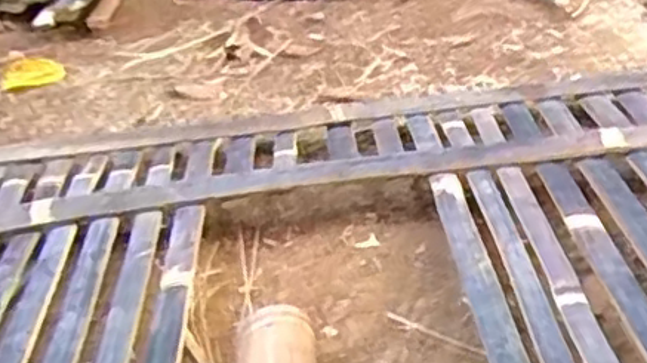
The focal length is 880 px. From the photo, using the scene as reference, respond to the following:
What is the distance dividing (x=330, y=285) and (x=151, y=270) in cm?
15.3

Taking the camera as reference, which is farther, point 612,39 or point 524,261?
point 612,39

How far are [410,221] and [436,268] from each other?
0.262ft

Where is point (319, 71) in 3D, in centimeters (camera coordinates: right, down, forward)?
(-0.5, -14.7, 119.6)

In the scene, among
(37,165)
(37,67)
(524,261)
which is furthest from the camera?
(37,67)

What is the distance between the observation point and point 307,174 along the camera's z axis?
33.80 inches

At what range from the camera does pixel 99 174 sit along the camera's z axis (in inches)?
37.23

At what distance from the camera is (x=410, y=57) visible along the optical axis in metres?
1.189

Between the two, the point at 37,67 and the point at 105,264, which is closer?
the point at 105,264

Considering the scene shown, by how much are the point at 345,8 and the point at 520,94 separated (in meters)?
0.452

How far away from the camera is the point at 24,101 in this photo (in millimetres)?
1185

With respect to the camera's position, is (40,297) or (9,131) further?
(9,131)

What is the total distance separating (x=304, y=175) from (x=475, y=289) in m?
0.247

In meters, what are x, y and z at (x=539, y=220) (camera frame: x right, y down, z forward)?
(0.184, 0.033, 0.738)

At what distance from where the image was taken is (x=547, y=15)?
4.176ft

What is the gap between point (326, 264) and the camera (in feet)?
2.654

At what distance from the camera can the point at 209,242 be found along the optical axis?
34.72 inches

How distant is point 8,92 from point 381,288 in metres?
0.663

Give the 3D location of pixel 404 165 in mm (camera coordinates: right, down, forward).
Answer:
(79, -16, 854)

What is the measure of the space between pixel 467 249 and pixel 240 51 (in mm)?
637

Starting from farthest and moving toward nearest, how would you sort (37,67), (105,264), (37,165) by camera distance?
(37,67)
(37,165)
(105,264)

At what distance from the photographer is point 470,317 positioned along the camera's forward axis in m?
0.727

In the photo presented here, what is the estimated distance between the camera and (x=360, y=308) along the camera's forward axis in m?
0.751
